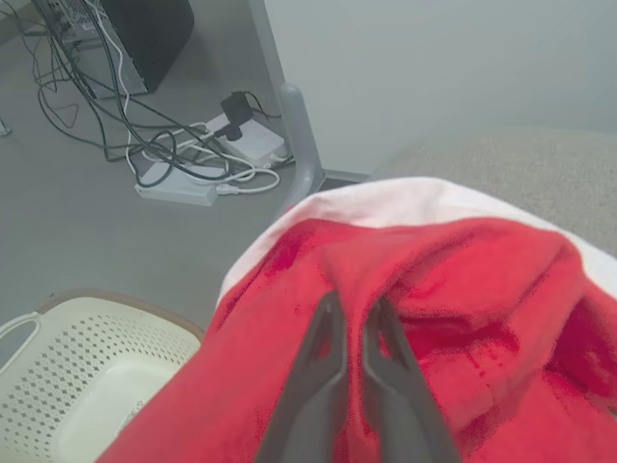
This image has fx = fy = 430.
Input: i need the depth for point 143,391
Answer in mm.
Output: Around 661 mm.
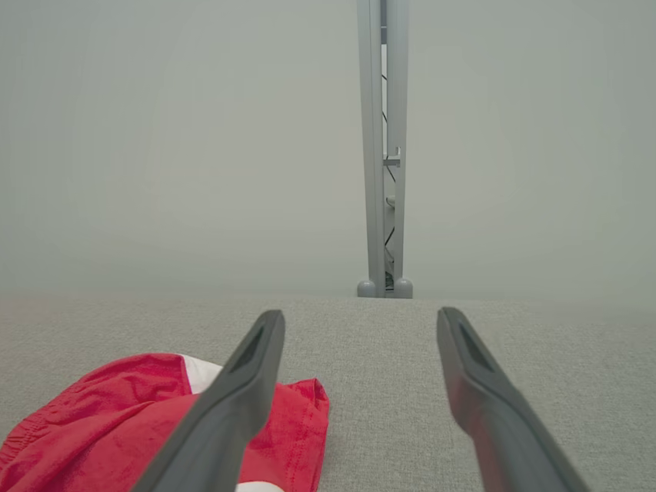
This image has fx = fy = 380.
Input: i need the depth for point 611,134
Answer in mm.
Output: Around 598 mm.
